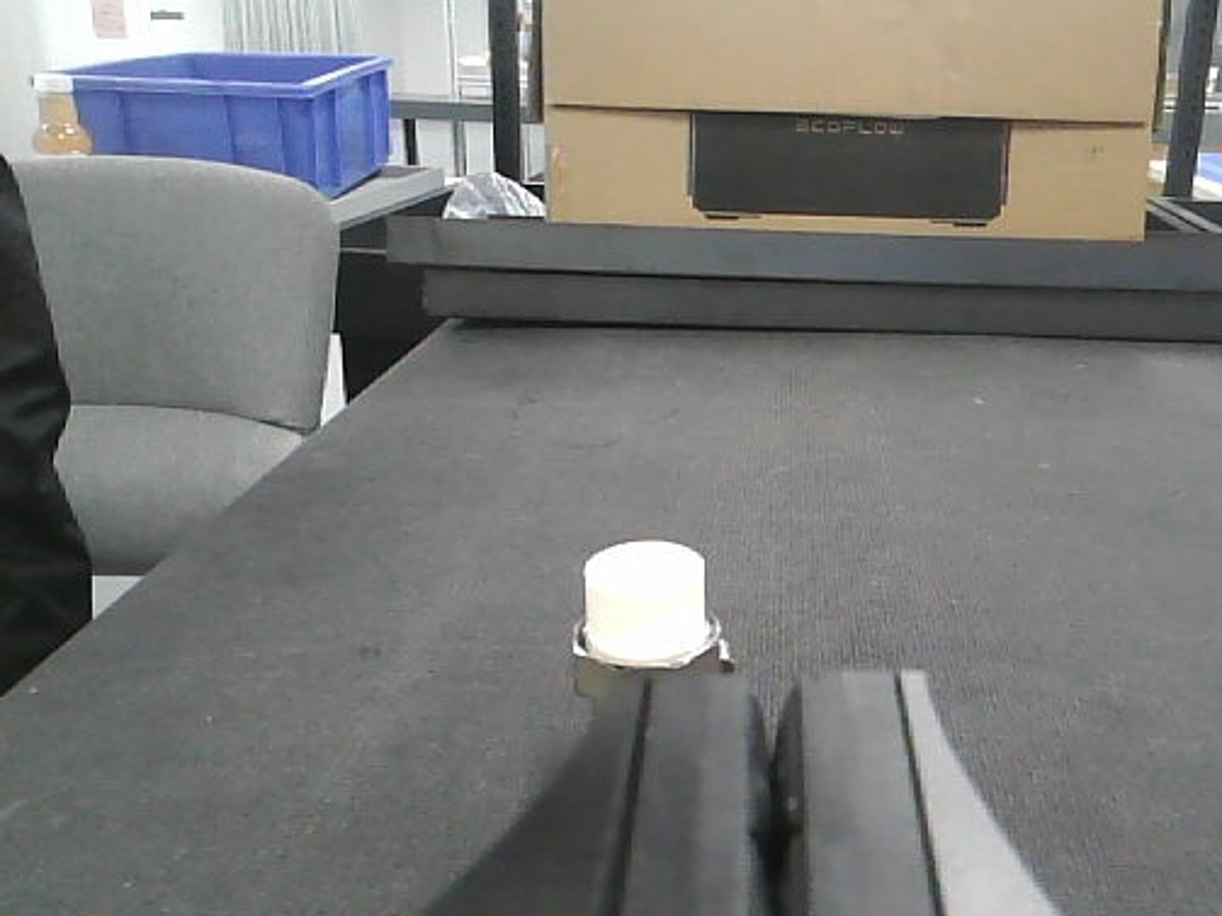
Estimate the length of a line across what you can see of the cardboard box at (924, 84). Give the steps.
Actual size ≈ 44.3 cm
Endpoints: (546, 74), (1156, 91)
Apparent size = √((1156 - 546)² + (91 - 74)²) = 610 px
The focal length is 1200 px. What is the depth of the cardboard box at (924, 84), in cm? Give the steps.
Distance = focal length · actual size / apparent size = 1200 · 44.3 / 610 = 87.1 cm
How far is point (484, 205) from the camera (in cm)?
130.1
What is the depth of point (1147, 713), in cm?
41.9
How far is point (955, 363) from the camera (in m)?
0.830
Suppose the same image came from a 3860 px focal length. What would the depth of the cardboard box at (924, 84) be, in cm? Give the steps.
Distance = focal length · actual size / apparent size = 3860 · 44.3 / 610 = 280.3 cm
